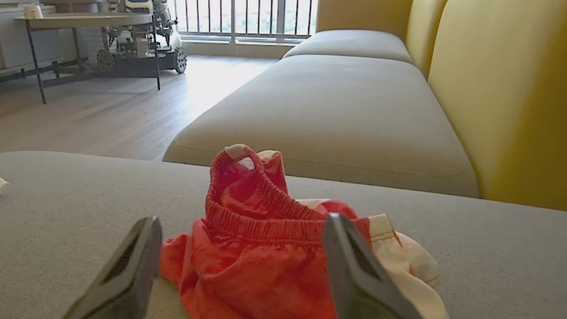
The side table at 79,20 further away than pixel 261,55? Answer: No.
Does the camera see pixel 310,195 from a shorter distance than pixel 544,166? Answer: Yes.
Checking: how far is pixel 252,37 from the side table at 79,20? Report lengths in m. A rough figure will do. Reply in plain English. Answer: Approximately 2.2m.
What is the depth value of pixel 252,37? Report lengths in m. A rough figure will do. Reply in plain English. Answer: Approximately 4.2m.
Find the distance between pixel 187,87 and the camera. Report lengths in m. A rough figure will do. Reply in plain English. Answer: Its depth is about 2.8m.
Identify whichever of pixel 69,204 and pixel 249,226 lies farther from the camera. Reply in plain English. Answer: Pixel 69,204 is more distant.
